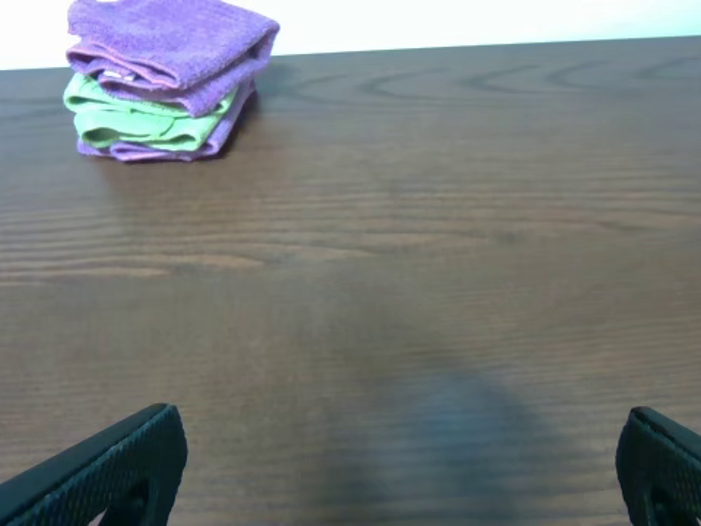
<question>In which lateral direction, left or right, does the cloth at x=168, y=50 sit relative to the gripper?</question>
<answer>left</answer>
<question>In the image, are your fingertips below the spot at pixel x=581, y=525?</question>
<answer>no</answer>
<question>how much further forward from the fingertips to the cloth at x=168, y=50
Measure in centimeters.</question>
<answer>about 33.8 cm</answer>
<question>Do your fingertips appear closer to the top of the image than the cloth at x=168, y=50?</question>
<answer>no</answer>
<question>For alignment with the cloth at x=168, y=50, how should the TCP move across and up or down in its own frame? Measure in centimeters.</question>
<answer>left by 18.2 cm; up by 6.0 cm</answer>
